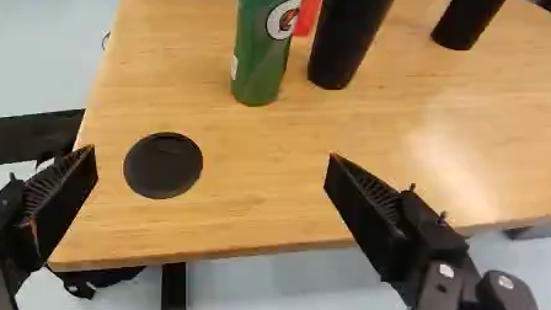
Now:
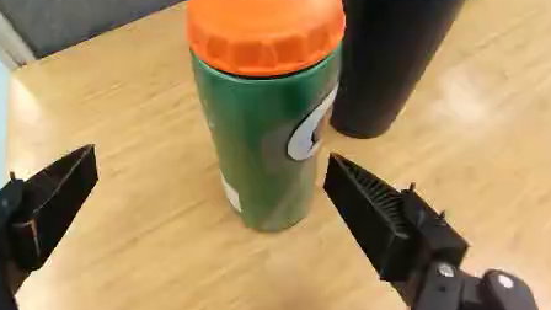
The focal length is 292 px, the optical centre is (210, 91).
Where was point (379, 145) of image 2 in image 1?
[331, 94]
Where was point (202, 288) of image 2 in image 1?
[198, 111]
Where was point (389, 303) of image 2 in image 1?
[293, 148]
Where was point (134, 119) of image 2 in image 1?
[192, 38]
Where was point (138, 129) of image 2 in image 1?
[192, 42]
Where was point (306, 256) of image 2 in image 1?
[260, 119]
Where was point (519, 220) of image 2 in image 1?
[391, 148]
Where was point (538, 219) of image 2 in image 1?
[403, 152]
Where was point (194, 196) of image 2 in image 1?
[212, 79]
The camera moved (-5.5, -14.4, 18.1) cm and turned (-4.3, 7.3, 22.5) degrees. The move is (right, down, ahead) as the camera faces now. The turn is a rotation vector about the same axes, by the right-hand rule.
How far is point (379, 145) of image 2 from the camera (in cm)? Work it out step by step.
Match in image 1: (331, 94)
Lens distortion: small
With the camera's turn undone = (331, 94) rotated by (4.3, -7.3, -22.5) degrees = (279, 35)
Parallax in y = 35 − 145 = -110 px
Pixels from centre = 35 − 91 = -56 px
Depth = (focal length × move down − pixels from centre × move ahead) / parallax = (292 × (-14.4) − (-56) × 18.1) / (-110) = (-4204.8 − (-1013.6)) / (-110) = -3191.2 / (-110) = 29.0 cm
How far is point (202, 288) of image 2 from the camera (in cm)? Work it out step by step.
Match in image 1: (198, 111)
Lens distortion: small
With the camera's turn undone = (198, 111) rotated by (4.3, -7.3, -22.5) degrees = (166, 100)
Parallax in y = 100 − 288 = -188 px
Pixels from centre = 100 − 91 = 9 px
Depth = (focal length × move down − pixels from centre × move ahead) / parallax = (292 × (-14.4) − 9 × 18.1) / (-188) = (-4204.8 − 162.9) / (-188) = -4367.7 / (-188) = 23.2 cm
